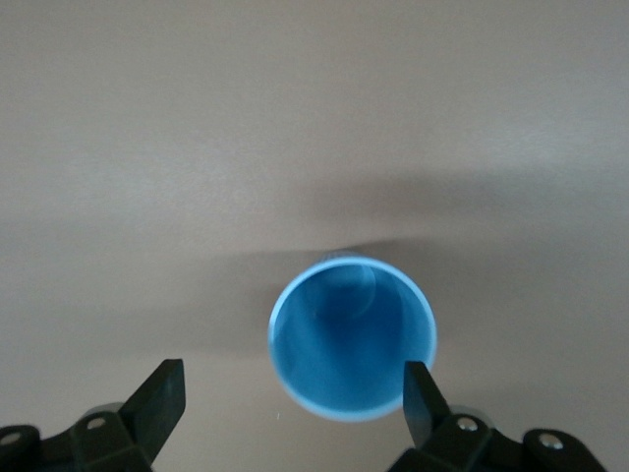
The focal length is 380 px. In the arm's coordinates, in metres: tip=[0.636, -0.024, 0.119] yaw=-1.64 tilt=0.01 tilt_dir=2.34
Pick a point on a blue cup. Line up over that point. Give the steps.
Blue cup: pixel (352, 319)
Where the gripper would land: (301, 332)
Error right in the image: about 0.036 m
Error up in the image: about -0.007 m (as if seen from straight overhead; perspective puts the point's pixel above the landing spot)
Image right, in the arm's axes = (cos(yaw), sin(yaw)) = (cos(-1.64), sin(-1.64)) = (-0.069, -0.998)
Image up, in the arm's axes = (-sin(yaw), cos(yaw)) = (0.998, -0.069)
Move = error right * image right + error up * image up = 0.036 * (-0.069, -0.998) + (-0.007) * (0.998, -0.069) = (-0.009, -0.035) m
New position = tip + move = (0.636, -0.024) + (-0.009, -0.035) = (0.627, -0.059) m
Distance to move = sqrt((-0.009)^2 + (-0.035)^2) = 0.036 m
Already lined up (within 0.02 m)? 0.036 >= 0.02, so no
